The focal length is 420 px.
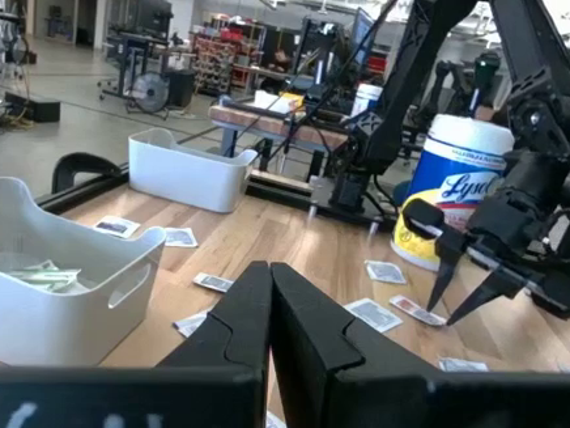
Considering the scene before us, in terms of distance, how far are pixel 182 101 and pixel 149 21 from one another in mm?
893

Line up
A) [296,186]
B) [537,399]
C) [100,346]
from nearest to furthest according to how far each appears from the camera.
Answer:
[537,399], [100,346], [296,186]

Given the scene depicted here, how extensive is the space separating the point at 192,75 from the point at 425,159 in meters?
4.173

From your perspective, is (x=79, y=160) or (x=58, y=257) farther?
(x=79, y=160)

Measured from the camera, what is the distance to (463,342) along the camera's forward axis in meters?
0.476

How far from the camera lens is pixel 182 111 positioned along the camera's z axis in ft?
14.796

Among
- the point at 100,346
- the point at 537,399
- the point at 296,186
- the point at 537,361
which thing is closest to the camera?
the point at 537,399

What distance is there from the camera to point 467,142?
23.22 inches

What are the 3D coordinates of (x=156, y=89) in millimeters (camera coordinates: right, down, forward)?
(-1349, -1295, 4287)

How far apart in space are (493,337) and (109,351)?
0.417 metres

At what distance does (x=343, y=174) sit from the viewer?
2.472ft

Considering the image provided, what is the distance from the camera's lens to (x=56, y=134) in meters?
3.567

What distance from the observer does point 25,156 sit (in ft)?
9.632

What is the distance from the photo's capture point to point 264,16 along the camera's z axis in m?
4.317

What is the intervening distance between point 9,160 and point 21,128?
2.928 feet

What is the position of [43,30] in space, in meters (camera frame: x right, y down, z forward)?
(-2.796, -2.127, 4.591)

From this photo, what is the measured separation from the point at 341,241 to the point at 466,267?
0.196m

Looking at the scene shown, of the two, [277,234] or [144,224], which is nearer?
[144,224]

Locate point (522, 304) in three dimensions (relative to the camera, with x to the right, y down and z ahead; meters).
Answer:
(0.316, 0.122, 0.607)

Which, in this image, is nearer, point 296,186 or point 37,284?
point 37,284

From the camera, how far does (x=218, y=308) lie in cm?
7.8

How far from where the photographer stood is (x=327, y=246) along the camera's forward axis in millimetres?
636

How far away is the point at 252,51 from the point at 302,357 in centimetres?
459.4
